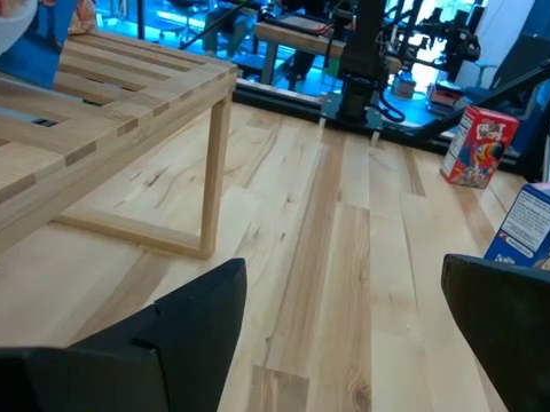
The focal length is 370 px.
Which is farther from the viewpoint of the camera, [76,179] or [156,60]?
[156,60]

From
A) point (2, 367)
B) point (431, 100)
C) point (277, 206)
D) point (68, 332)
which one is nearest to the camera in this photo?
point (2, 367)

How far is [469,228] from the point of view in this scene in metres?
0.491

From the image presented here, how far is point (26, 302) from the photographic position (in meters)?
0.277

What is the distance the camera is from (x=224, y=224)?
0.399 m

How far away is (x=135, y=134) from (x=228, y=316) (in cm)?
10.1

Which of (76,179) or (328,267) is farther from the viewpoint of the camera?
(328,267)

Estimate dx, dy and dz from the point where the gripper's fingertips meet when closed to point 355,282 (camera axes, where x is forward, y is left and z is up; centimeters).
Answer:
(24.7, -5.9, -5.4)

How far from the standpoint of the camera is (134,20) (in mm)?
3680

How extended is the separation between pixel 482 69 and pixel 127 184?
3690 millimetres

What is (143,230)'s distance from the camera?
35.9 centimetres

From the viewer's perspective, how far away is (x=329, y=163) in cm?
59.4

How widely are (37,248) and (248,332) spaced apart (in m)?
0.191

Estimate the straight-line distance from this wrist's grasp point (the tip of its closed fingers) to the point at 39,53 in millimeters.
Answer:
160

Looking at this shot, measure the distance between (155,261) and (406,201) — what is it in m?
0.356

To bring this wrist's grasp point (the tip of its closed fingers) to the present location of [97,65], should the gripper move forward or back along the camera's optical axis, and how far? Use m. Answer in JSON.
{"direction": "forward", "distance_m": 0.096}

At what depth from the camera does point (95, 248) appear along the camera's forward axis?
335mm

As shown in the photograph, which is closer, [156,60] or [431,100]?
[156,60]

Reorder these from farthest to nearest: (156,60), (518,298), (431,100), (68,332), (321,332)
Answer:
(431,100), (321,332), (68,332), (156,60), (518,298)

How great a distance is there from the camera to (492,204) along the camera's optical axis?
0.574 m

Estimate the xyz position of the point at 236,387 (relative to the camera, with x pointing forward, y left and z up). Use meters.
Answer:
(0.245, 0.025, -0.119)

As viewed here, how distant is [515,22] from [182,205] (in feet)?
13.105

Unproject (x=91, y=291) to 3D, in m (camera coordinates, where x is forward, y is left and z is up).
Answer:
(0.295, 0.139, -0.065)

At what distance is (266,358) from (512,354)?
0.218 metres

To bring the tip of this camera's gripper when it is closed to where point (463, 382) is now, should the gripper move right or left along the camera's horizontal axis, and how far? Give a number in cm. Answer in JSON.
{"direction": "right", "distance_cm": 12.6}

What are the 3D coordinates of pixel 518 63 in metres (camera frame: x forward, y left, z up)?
(3.259, -2.280, 1.340)

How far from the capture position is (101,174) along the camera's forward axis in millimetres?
145
